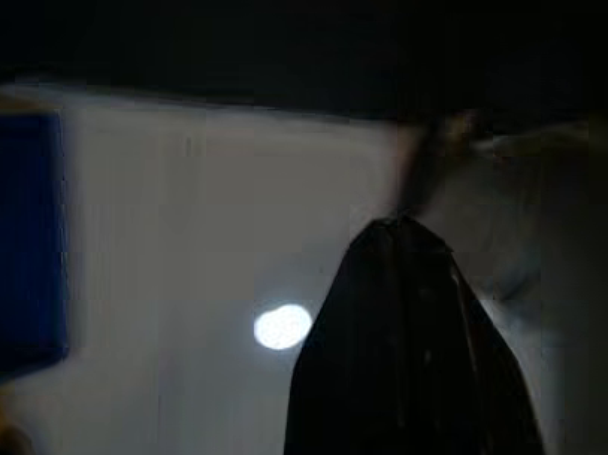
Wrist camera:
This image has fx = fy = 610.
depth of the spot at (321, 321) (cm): 8.5
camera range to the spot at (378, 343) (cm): 7.7
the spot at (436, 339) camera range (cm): 7.6
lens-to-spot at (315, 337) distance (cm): 8.2
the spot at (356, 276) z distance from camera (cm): 8.9
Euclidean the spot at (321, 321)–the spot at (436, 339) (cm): 1.7
